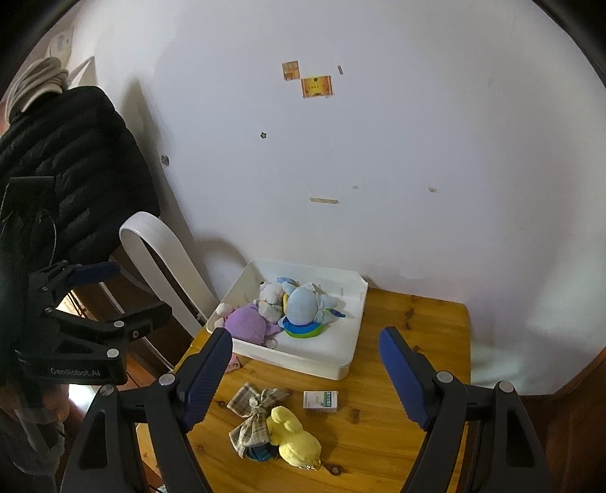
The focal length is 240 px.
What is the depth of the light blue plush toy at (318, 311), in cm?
52.8
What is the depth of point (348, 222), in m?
0.514
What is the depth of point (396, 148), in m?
0.371
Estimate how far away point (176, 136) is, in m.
0.518
